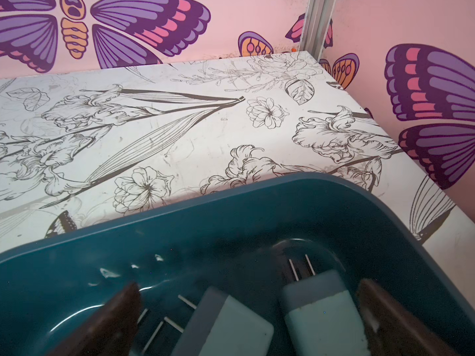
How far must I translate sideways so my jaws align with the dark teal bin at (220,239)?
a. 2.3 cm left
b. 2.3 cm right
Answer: a. 2.3 cm left
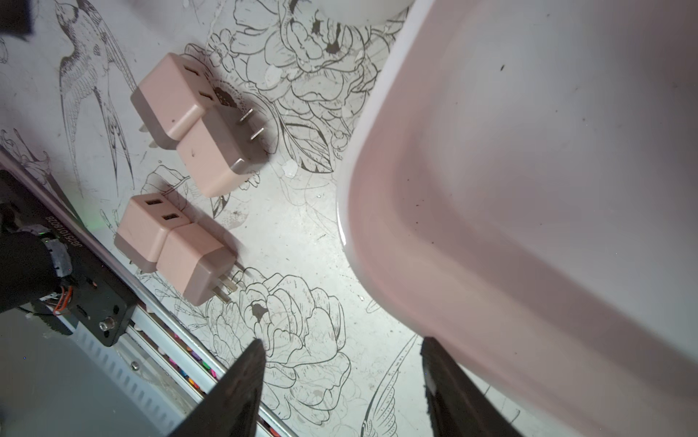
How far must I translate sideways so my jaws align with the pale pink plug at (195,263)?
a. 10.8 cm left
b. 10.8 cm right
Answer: a. 10.8 cm left
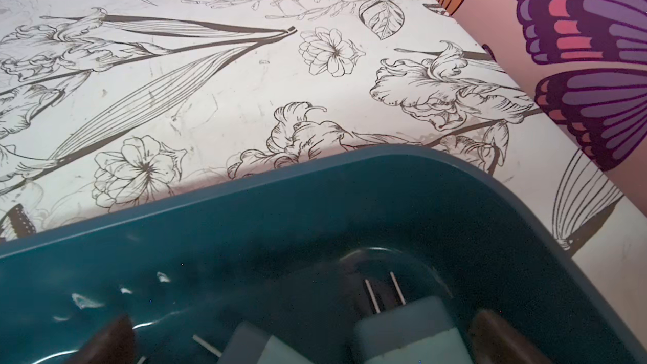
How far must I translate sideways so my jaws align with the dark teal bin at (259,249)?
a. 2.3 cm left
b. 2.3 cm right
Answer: a. 2.3 cm left
